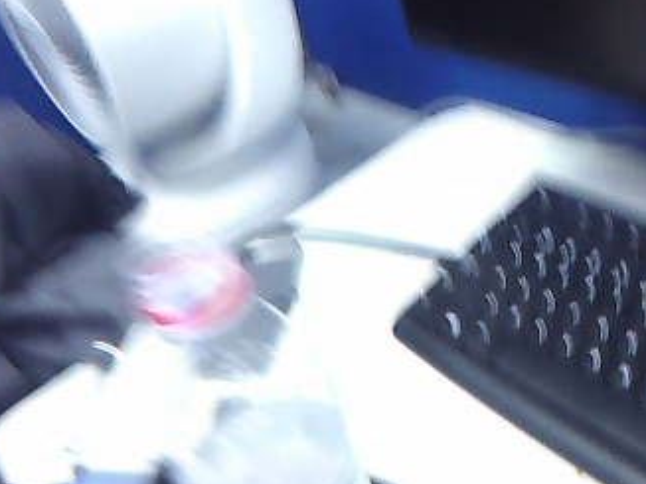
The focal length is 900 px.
**Looking at this photo, what's the depth of the spot at (64,269)? I need it in millimeters.**
630mm

**Looking at this photo, what's the depth of the spot at (324,70)? I need it in millimeters.**
949mm

**Looking at this photo, what's the depth of the spot at (433,380)? I need it in millimeters.**
523mm

**Looking at this photo, what's the depth of the spot at (93,178)? I need it in millimeters.**
713mm

